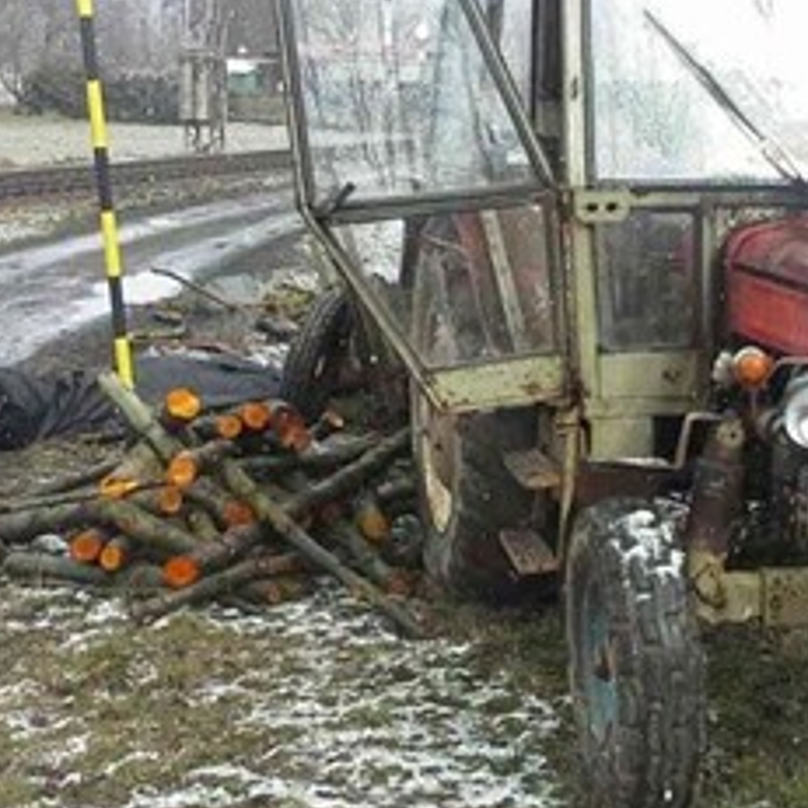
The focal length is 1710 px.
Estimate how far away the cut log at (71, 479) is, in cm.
733.6
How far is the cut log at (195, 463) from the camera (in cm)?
689.8
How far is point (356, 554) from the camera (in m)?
6.797
